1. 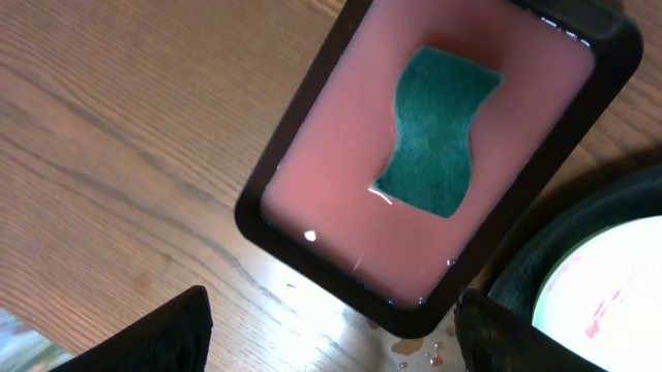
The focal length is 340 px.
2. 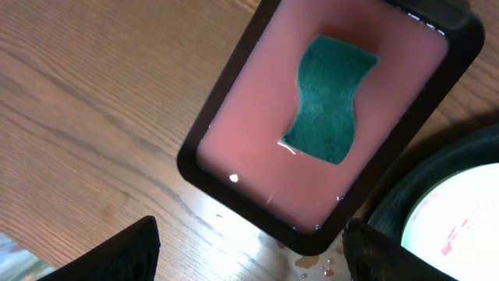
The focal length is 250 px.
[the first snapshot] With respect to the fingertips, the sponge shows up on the right side of the frame.
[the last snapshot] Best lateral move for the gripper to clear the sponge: left.
